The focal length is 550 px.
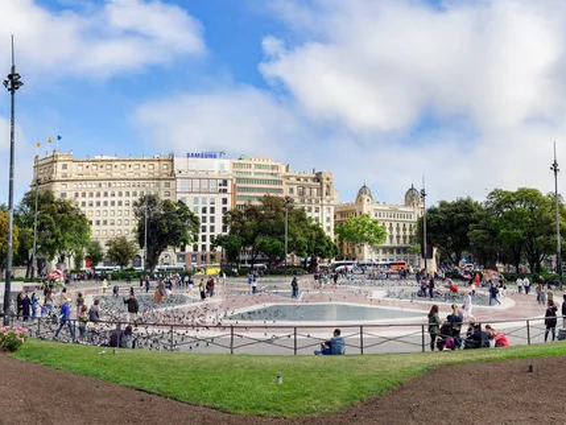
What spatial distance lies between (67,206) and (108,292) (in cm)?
2633

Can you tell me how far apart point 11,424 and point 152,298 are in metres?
32.8

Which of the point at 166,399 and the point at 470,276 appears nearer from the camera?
the point at 166,399

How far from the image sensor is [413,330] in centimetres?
2369

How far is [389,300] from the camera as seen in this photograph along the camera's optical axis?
39.5m

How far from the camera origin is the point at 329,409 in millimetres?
10787

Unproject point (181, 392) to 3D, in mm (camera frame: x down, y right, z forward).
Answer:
(3853, -2171, 11860)

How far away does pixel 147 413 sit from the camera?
35.2ft

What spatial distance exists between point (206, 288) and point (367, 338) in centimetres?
2290

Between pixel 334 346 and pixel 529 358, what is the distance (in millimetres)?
5356

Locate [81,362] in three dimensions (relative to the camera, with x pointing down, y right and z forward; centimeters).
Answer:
(397, -535, 1472)

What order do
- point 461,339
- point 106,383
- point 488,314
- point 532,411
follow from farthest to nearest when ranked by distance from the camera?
1. point 488,314
2. point 461,339
3. point 106,383
4. point 532,411

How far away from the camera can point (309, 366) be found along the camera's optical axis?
13728 mm

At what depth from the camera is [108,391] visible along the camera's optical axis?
1214 cm

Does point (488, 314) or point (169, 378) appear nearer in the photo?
point (169, 378)

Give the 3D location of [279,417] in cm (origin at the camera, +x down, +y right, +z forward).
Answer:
(390, -7, 1052)

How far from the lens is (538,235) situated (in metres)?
63.1

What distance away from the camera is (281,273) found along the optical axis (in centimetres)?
7988

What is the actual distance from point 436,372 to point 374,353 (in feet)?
15.2

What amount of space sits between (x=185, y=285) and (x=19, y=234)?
2108 cm

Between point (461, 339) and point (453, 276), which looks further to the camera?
point (453, 276)

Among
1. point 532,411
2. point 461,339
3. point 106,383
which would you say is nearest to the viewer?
point 532,411

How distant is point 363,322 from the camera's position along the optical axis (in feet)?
86.2
